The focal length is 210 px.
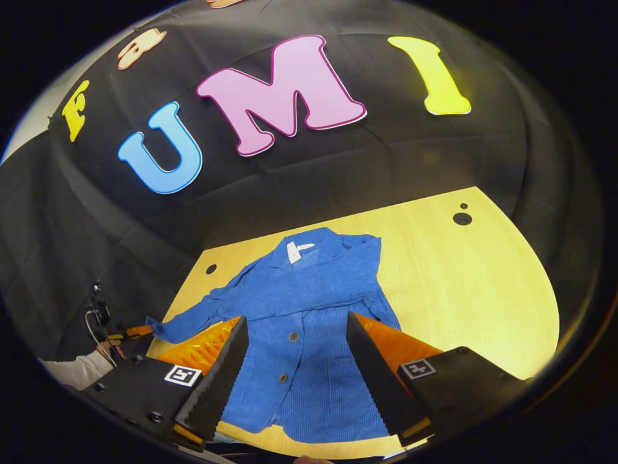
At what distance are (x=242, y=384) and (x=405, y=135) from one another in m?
0.756

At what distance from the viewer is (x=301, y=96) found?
0.389m

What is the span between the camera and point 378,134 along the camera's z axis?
17.93 inches

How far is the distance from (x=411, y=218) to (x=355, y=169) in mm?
228

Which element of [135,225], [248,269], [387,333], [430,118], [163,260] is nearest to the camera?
[387,333]

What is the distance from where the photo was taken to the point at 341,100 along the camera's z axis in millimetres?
392

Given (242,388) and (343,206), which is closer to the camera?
(242,388)

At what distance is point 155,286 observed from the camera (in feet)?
3.303

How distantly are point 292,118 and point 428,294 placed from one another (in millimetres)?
540

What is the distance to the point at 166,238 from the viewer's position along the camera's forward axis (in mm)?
796

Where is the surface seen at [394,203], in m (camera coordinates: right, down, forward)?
(0.283, -0.104, 0.632)

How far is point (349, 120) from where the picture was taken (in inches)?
17.08

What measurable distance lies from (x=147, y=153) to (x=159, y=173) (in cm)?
9.8

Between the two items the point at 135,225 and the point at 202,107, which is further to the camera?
the point at 135,225

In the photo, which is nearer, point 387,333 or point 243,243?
point 387,333

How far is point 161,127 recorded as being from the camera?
428mm

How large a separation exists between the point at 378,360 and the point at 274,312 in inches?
15.84

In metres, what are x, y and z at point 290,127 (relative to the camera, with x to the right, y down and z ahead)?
(-0.042, -0.299, 0.457)

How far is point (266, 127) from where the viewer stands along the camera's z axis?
0.460 metres

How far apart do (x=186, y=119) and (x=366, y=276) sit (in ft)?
2.182

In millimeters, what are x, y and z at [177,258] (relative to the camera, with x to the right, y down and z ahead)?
(-654, 151, 878)

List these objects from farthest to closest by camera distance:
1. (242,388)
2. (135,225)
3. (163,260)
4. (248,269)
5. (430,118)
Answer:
(163,260)
(135,225)
(248,269)
(430,118)
(242,388)

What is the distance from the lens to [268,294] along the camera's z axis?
50.4cm
